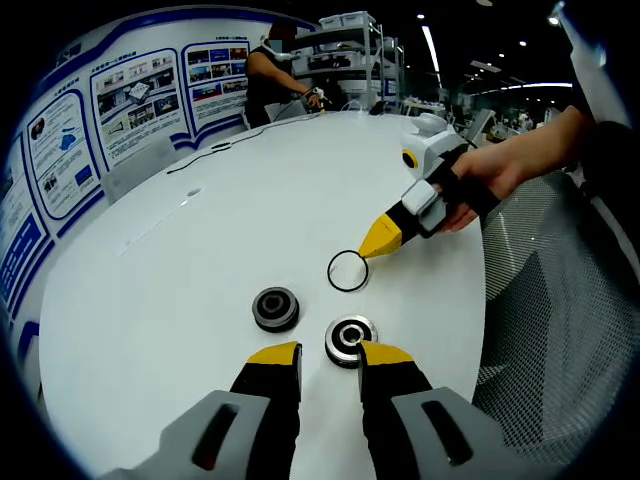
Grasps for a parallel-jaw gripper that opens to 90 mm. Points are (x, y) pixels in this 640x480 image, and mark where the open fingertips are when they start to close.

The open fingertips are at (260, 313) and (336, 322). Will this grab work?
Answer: No

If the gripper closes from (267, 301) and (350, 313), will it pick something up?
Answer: No

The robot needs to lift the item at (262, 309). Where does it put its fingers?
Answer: [[246, 327], [308, 298]]

